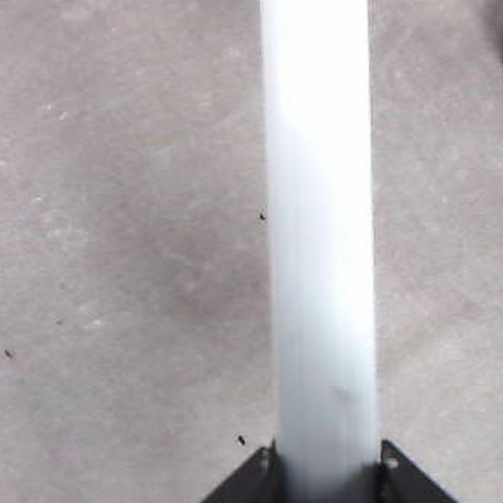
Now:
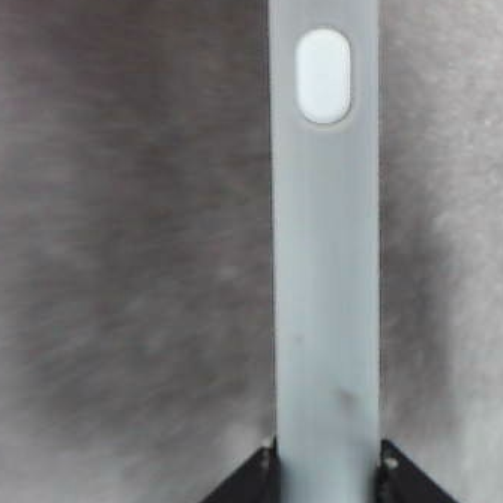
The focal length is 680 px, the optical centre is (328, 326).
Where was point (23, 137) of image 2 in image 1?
[146, 222]
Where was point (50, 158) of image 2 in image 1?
[158, 226]
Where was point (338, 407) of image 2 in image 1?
moved
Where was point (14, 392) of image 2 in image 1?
[170, 314]
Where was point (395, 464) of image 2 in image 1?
on the gripper
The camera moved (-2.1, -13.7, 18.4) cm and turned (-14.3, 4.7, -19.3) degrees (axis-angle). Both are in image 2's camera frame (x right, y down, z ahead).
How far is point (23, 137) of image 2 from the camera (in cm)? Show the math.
In image 1: (146, 222)
Lens distortion: small
Corrected for the turn = (146, 222) rotated by (14.3, -4.7, 19.3) degrees = (148, -37)
Parallax in y = -37 - 137 = -174 px
Pixels from centre = -37 - 326 = -363 px
Depth = (focal length · move down - pixels from centre · move ahead) / parallax = (680 · (-13.7) - (-363) · 18.4) / (-174) = (-9316 - (-6679.2)) / (-174) = -2636.8 / (-174) = 15.2 cm
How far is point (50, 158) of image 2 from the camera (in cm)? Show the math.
In image 1: (158, 226)
Lens distortion: small
Corrected for the turn = (158, 226) rotated by (14.3, -4.7, 19.3) degrees = (159, -28)
Parallax in y = -28 - 158 = -186 px
Pixels from centre = -28 - 326 = -354 px
Depth = (focal length · move down - pixels from centre · move ahead) / parallax = (680 · (-13.7) - (-354) · 18.4) / (-186) = (-9316 - (-6513.6)) / (-186) = -2802.4 / (-186) = 15.1 cm
